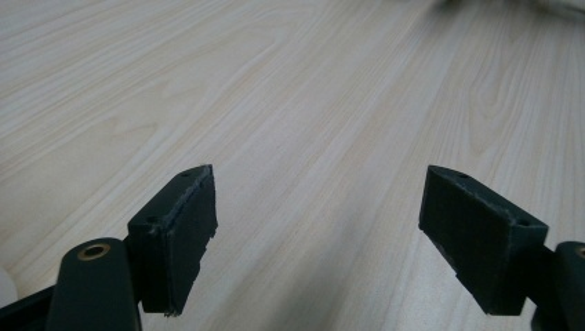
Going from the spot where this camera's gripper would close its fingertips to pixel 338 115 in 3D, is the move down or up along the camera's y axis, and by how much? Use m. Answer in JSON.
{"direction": "up", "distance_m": 0.040}

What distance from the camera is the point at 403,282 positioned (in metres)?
0.14

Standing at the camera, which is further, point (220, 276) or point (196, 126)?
point (196, 126)

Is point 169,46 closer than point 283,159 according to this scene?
No

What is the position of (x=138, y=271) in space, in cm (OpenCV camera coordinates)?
(-3.4, 2.3, 6.6)

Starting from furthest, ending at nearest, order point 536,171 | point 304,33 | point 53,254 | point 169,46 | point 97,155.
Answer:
point 304,33 > point 169,46 > point 536,171 > point 97,155 > point 53,254

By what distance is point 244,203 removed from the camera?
0.15 meters

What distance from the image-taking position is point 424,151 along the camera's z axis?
181mm

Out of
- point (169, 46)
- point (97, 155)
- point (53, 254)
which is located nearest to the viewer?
point (53, 254)

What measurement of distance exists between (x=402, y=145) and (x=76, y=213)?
0.18 m

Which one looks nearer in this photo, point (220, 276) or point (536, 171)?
point (220, 276)

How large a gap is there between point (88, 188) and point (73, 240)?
0.088 ft

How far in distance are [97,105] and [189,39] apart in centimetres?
8.3

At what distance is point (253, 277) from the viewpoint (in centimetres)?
13.1

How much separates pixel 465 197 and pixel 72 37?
26.0 centimetres

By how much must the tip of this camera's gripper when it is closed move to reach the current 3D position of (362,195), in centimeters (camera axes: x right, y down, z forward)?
(2.7, 0.8, 4.6)

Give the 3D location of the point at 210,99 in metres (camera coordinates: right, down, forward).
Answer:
(-0.052, -0.041, 0.188)

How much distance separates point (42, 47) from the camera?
0.20 metres

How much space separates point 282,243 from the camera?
0.14m

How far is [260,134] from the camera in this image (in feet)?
0.58

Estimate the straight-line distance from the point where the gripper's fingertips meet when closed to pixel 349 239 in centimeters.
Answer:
4.6

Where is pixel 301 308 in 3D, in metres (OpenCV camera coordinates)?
(0.004, 0.060, 0.126)

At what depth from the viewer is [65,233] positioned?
133 mm

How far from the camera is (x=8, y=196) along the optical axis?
0.460 ft

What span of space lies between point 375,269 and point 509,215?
8.2 centimetres

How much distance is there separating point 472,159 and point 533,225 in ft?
0.44

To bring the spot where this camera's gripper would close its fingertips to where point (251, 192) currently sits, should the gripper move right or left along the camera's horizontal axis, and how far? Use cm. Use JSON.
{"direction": "left", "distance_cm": 3.1}
